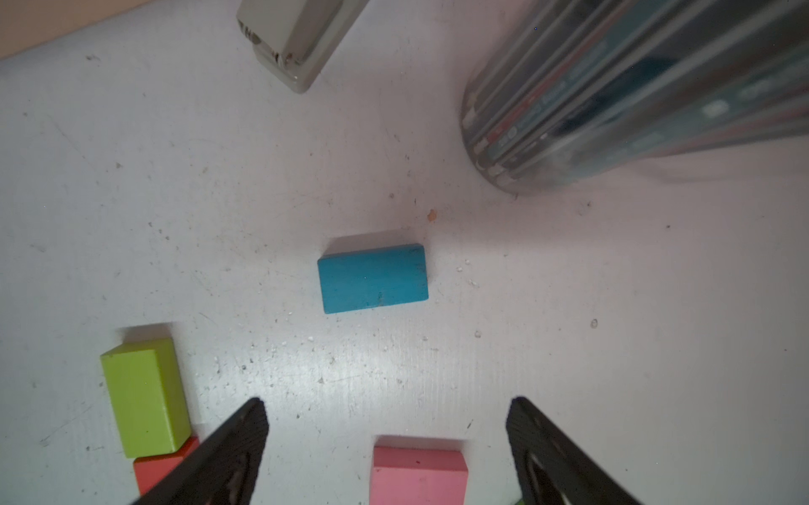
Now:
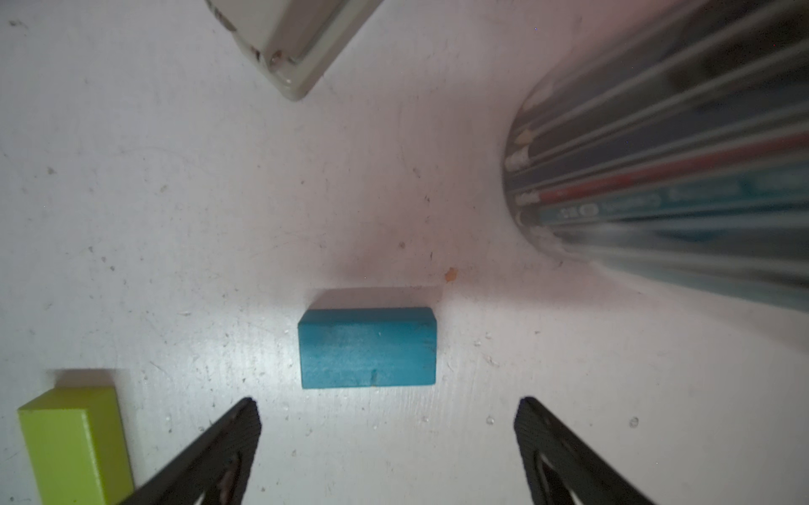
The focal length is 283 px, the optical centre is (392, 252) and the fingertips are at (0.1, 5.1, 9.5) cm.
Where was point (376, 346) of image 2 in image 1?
[379, 274]
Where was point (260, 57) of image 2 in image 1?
[278, 58]
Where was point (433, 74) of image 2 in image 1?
[402, 63]
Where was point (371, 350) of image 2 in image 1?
[376, 277]
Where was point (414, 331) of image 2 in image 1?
[407, 257]
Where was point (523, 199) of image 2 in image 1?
[478, 147]
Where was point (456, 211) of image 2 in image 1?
[431, 164]
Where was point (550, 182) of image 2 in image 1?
[490, 123]
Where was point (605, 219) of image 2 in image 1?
[522, 134]
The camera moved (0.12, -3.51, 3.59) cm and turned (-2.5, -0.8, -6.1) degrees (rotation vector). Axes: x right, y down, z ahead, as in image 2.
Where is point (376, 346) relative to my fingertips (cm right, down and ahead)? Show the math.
In image 1: (379, 274)
Lens distortion: small
Without the rotation = (379, 274) rotated by (2.5, 0.8, 6.1) degrees = (381, 260)
Parallax in y = 260 - 346 = -86 px
Pixels from centre = 260 - 252 = 8 px
Depth = (focal length * move down - pixels from centre * move ahead) / parallax = (283 * (-3.51) - 8 * 3.59) / (-86) = (-993.33 - 28.72) / (-86) = -1022.05 / (-86) = 11.9 cm
Right of the camera: about -0.7 cm
Down from the camera: about 3.7 cm
From the fingertips = (right, down, depth) - fingertips = (-0.7, 3.7, 11.9) - (0.1, 5.1, 9.5) = (-0.8, -1.4, 2.4) cm
Between the fingers? no
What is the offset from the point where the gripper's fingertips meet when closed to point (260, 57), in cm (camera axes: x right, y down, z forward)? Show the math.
In image 1: (278, 58)
Lens distortion: small
Without the rotation = (278, 58) rotated by (2.5, 0.8, 6.1) degrees = (301, 29)
Parallax in x = 301 - 260 = 41 px
Pixels from centre = 301 - 392 = -91 px
Depth = (focal length * move right - pixels from centre * move ahead) / parallax = (283 * 0.12 - (-91) * 3.59) / 41 = (33.96 - (-326.69)) / 41 = 360.65 / 41 = 8.8 cm
Right of the camera: about -4.1 cm
Down from the camera: about -5.7 cm
From the fingertips = (right, down, depth) - fingertips = (-4.1, -5.7, 8.8) - (0.1, 5.1, 9.5) = (-4.2, -10.8, -0.7) cm
Between the fingers? no
